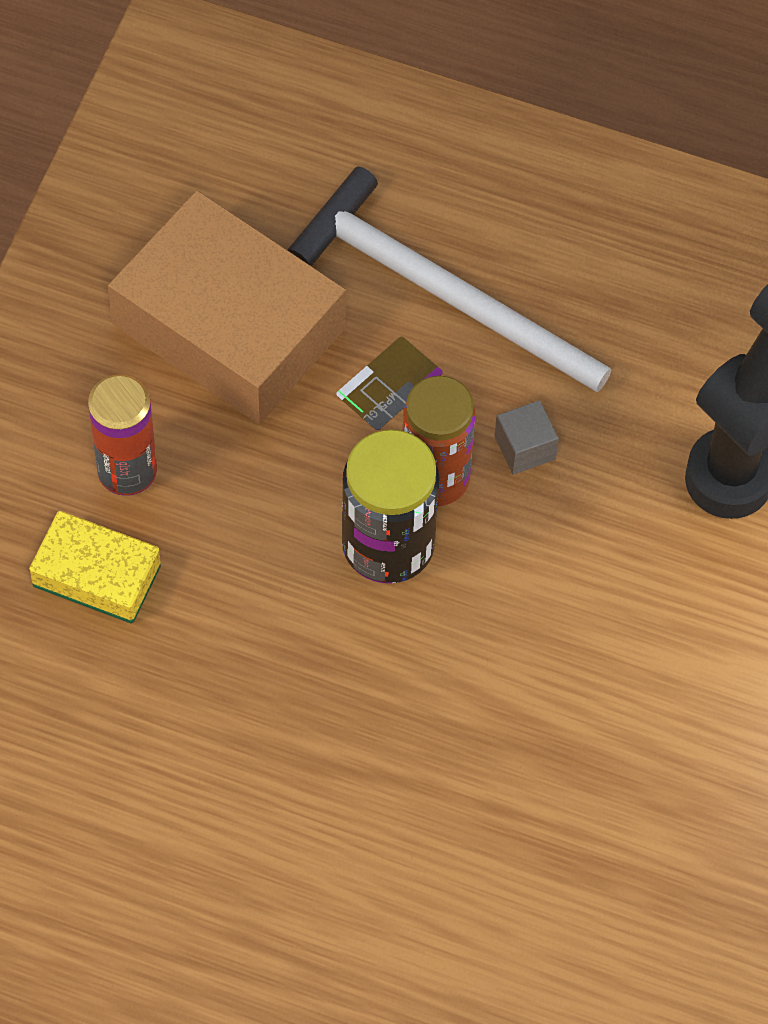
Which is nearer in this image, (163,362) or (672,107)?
(163,362)

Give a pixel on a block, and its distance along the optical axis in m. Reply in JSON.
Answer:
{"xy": [526, 437], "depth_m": 2.858}

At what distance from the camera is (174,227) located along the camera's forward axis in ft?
9.569

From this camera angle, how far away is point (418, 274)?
2954 millimetres

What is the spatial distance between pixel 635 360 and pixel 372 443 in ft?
1.071

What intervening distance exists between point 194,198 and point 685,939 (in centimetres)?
80.2

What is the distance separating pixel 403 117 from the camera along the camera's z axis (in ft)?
10.031

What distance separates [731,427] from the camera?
2743 millimetres

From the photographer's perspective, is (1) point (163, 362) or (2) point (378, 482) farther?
(1) point (163, 362)

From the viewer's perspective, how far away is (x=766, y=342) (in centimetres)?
269.5

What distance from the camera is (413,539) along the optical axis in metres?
2.765

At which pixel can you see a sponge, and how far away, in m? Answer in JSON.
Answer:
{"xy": [95, 567], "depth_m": 2.800}

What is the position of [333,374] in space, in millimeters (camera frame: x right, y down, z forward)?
(-46, -125, 2931)

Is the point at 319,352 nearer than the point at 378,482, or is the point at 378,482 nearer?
the point at 378,482

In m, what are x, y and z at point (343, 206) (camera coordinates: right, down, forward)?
(-0.037, -0.282, 2.982)

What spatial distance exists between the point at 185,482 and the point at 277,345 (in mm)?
147

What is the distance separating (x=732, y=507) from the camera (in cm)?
284.8

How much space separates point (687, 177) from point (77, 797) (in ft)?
2.723

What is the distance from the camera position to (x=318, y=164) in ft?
9.948
